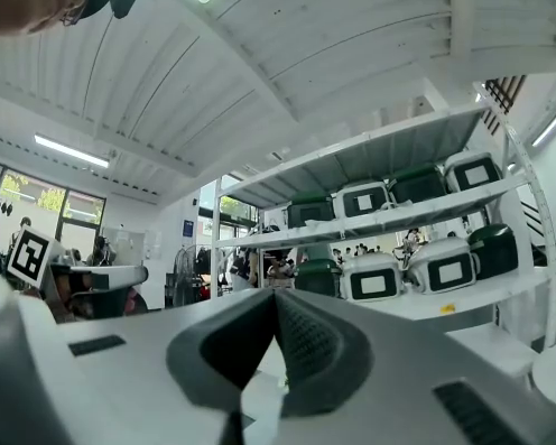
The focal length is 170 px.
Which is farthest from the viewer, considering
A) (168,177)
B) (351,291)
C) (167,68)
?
(168,177)

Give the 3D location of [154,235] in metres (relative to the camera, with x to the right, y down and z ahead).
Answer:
(-2.767, 0.358, 3.285)

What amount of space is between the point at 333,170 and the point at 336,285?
756 millimetres

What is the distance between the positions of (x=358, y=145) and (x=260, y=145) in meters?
1.42

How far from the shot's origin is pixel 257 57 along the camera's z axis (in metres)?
1.08

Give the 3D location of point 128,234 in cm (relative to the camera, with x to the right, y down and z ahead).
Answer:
(-299.1, 32.1, 272.7)

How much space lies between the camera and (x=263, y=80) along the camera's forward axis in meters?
1.19

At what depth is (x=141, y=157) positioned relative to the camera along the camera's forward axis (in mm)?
1951

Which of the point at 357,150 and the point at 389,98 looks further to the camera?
the point at 389,98

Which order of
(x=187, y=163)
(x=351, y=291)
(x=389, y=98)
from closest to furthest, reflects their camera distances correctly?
(x=351, y=291) → (x=389, y=98) → (x=187, y=163)

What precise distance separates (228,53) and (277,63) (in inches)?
19.73

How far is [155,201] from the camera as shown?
3.60 metres

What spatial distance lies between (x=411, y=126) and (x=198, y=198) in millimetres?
5020

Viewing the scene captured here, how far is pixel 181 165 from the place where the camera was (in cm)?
247.4

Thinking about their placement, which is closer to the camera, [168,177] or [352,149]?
[352,149]

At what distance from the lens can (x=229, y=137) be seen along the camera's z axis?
2094 mm

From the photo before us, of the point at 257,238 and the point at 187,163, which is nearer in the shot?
the point at 257,238

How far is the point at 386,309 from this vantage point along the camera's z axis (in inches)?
24.75

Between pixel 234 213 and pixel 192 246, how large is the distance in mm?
1711

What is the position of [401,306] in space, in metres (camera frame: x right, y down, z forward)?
(0.536, 0.378, 0.615)

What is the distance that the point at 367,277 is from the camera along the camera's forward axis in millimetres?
832

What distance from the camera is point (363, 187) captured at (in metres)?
0.89

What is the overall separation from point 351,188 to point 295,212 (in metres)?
0.36
